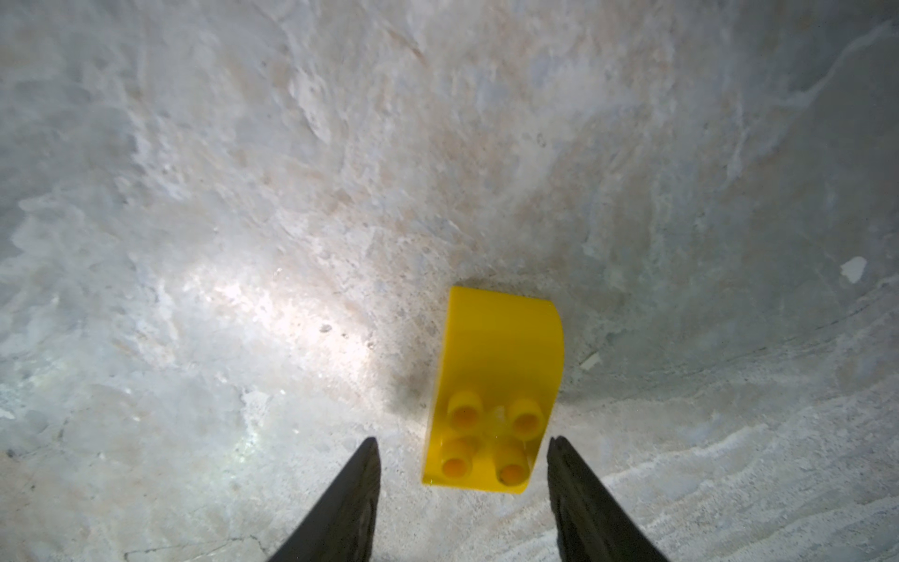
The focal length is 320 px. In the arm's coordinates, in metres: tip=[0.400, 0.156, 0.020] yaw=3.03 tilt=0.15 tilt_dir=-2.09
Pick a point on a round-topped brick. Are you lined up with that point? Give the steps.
Round-topped brick: pixel (502, 350)
Spot straight below the gripper: (459, 457)
Offset right in the image ≈ 0.010 m
Offset up in the image ≈ 0.035 m
Image right, in the arm's axes = (cos(yaw), sin(yaw)) = (cos(3.03), sin(3.03)) = (-0.994, 0.111)
Image up, in the arm's axes = (-sin(yaw), cos(yaw)) = (-0.111, -0.994)
Move = offset right × image right + offset up × image up = 0.010 × (-0.994, 0.111) + 0.035 × (-0.111, -0.994) = (-0.014, -0.034) m
Goal = tip + move = (0.400, 0.156) + (-0.014, -0.034) = (0.386, 0.122) m
Length of the move = √((-0.014)² + (-0.034)²) = 0.037 m
Lined up (within 0.02 m)? 0.037 ≥ 0.02, so no
